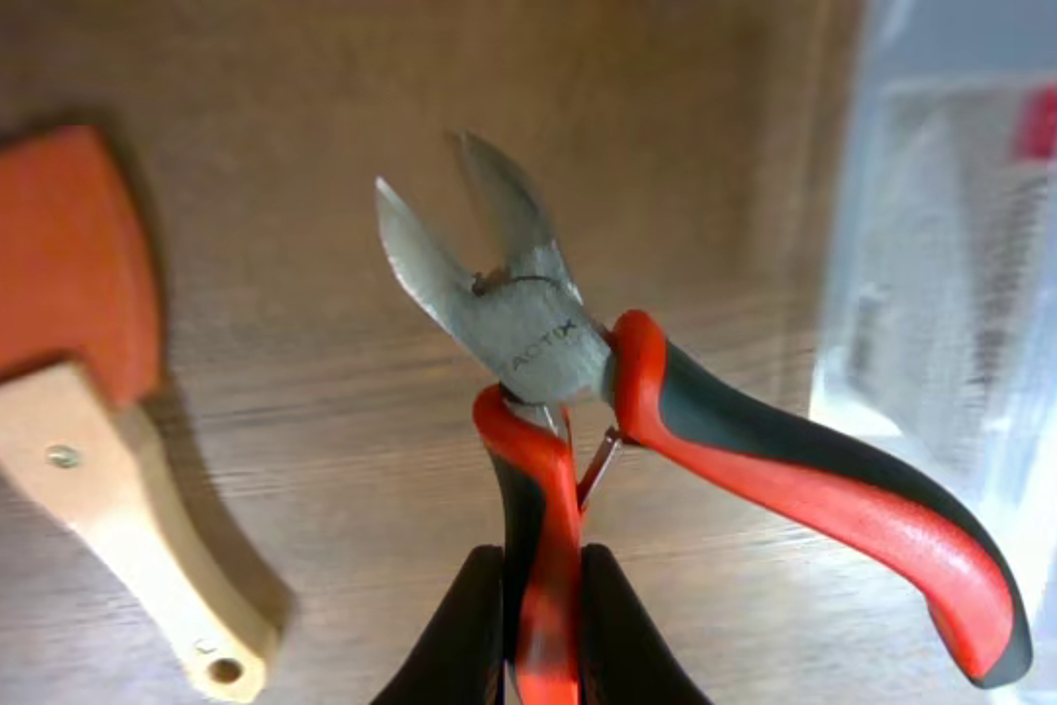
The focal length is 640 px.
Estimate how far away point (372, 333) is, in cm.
19.0
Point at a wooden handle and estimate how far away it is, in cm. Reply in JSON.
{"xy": [79, 457], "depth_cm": 17.8}
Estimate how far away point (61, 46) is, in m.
0.16
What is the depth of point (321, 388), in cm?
19.5
